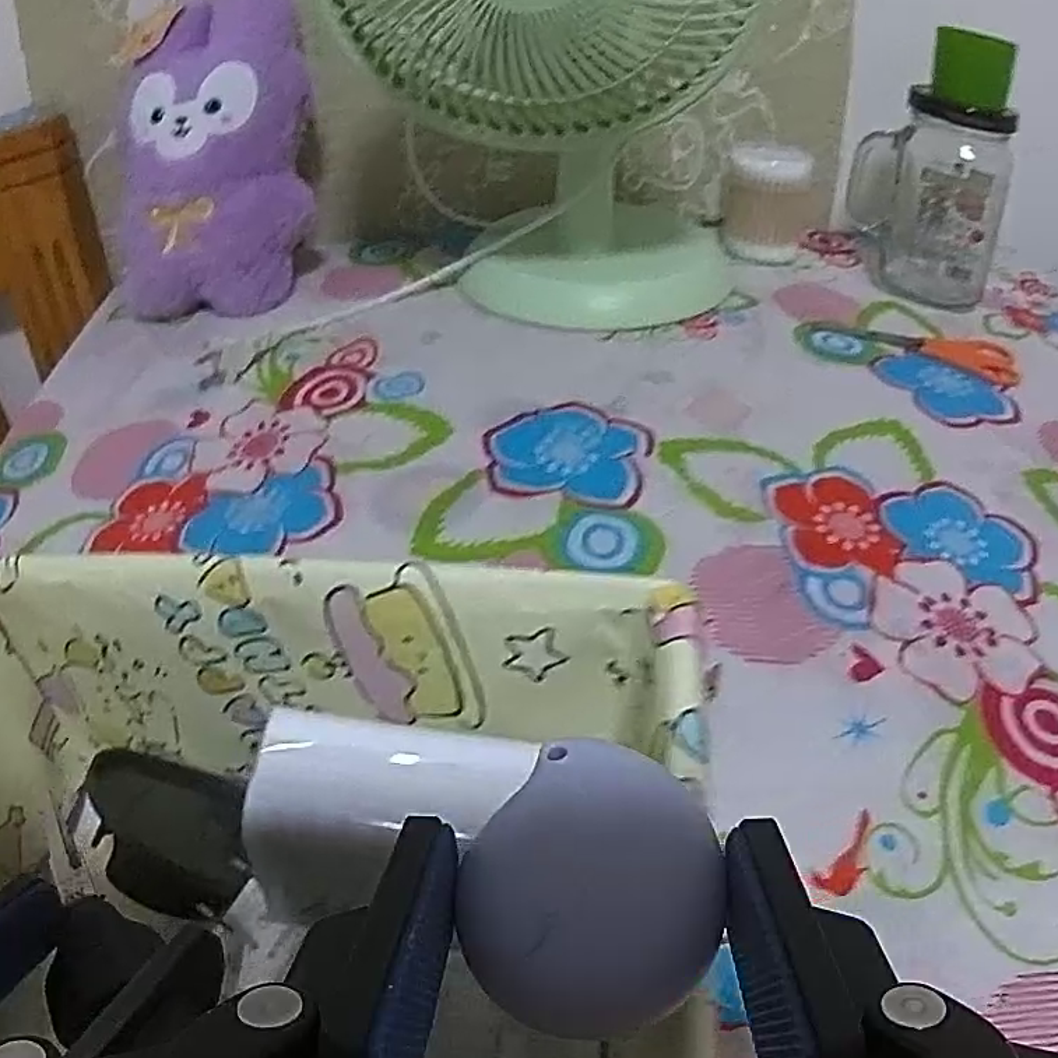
Which one's nearer, the grey ball @ (591, 889) or the purple plush toy @ (218, 207)?
a. the grey ball
b. the purple plush toy
a
I'm curious how wide the grey ball @ (591, 889) is.
a. 0.061 m
b. 0.101 m
c. 0.167 m
d. 0.037 m
d
